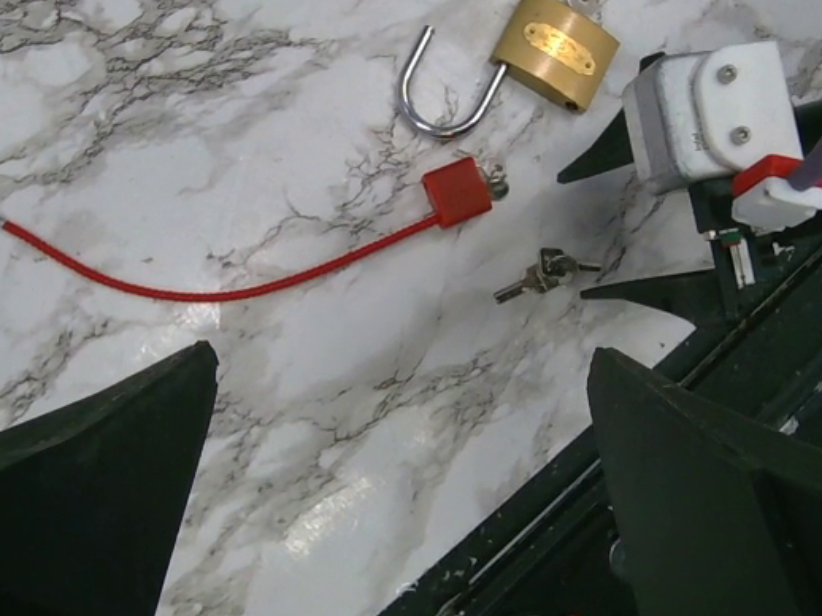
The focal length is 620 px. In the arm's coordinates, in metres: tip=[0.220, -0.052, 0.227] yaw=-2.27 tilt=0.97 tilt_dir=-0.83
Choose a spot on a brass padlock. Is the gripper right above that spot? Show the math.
Brass padlock: at (553, 48)
Spot straight below the gripper: (353, 350)
Offset right in the image ≈ 0.115 m
Offset up in the image ≈ 0.178 m
Image right, in the arm's axes = (cos(yaw), sin(yaw)) = (cos(-2.27), sin(-2.27)) = (-0.644, -0.765)
Image up, in the arm's axes = (-sin(yaw), cos(yaw)) = (0.765, -0.644)
Move = offset right * image right + offset up * image up = 0.115 * (-0.644, -0.765) + 0.178 * (0.765, -0.644) = (0.062, -0.203) m
Goal = tip + move = (0.220, -0.052) + (0.062, -0.203) = (0.282, -0.255) m
Length of the move = sqrt(0.062^2 + (-0.203)^2) = 0.212 m
Lined up (within 0.02 m)? 0.212 >= 0.02, so no
